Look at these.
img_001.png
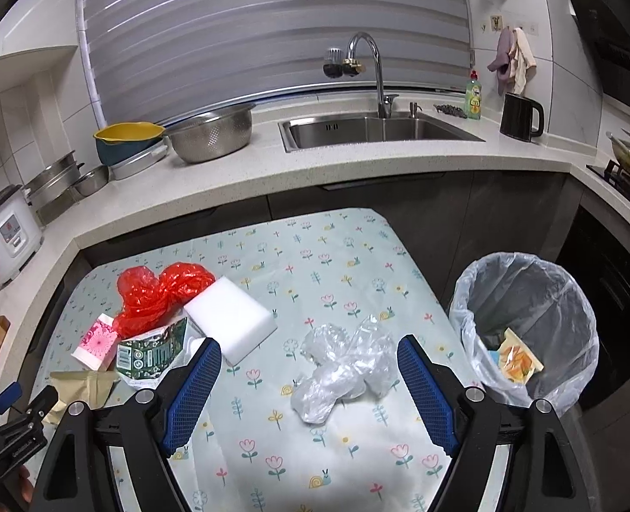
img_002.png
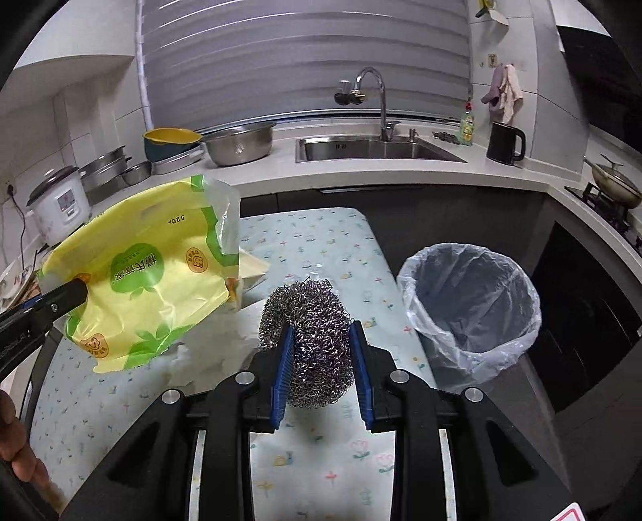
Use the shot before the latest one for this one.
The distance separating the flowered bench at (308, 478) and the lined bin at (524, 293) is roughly 43.5 cm.
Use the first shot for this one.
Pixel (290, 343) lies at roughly 28.2 cm from the camera.
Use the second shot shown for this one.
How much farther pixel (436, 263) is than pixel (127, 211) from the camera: 31.5 cm.
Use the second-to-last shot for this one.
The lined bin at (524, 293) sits 35.8 cm from the camera.
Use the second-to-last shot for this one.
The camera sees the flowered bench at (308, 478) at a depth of 16.7 cm.
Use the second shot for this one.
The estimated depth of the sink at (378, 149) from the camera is 99.1 cm.
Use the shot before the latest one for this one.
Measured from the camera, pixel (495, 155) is 52.8 cm away.
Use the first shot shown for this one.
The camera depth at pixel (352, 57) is 59.7 cm.
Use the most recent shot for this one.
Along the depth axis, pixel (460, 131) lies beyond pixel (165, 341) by 80.9 cm.
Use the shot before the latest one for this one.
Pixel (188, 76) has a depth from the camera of 78.1 cm.
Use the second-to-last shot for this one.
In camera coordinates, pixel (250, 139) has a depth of 74.9 cm.
